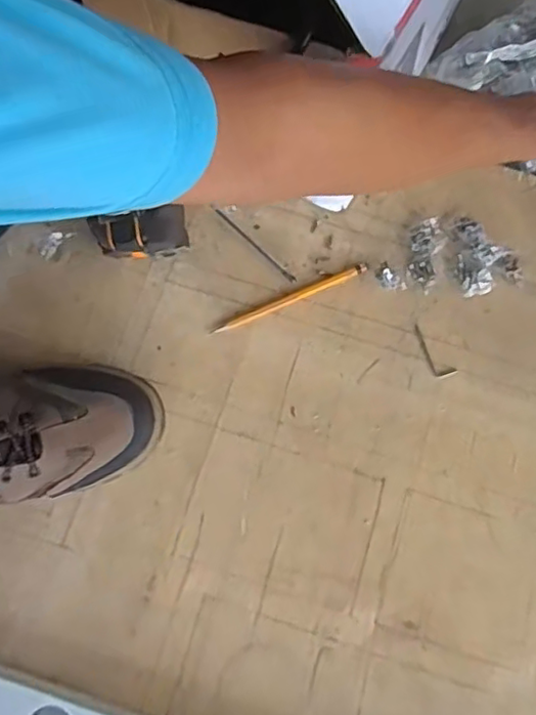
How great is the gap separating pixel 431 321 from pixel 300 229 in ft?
0.474

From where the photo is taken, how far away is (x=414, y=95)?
0.935 feet

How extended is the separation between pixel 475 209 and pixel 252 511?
0.331m

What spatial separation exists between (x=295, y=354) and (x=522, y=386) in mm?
198

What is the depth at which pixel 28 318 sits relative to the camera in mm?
563

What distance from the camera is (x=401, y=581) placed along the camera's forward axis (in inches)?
20.35

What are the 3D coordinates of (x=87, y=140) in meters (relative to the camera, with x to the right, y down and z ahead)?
(-0.053, -0.064, 0.181)

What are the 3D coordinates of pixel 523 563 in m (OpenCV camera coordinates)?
(0.204, 0.161, 0.514)

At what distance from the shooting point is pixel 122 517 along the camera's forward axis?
0.539m

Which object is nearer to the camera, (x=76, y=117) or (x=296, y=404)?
(x=76, y=117)

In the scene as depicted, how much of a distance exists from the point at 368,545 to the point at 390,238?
26.0 cm

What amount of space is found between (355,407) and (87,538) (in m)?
0.237

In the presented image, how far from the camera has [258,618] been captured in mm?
521

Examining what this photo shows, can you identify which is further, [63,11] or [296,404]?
[296,404]

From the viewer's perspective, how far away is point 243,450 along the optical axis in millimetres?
541

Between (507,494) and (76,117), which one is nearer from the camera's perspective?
(76,117)

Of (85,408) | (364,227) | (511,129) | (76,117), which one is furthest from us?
(364,227)

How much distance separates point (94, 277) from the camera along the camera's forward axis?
1.852ft

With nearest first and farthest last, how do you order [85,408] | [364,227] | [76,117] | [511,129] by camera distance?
1. [76,117]
2. [511,129]
3. [85,408]
4. [364,227]

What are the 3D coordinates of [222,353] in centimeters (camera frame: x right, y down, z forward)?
(-3.8, -0.6, 55.5)

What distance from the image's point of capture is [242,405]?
54.7 centimetres

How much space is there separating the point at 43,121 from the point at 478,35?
0.499 m

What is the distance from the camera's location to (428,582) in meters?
0.517
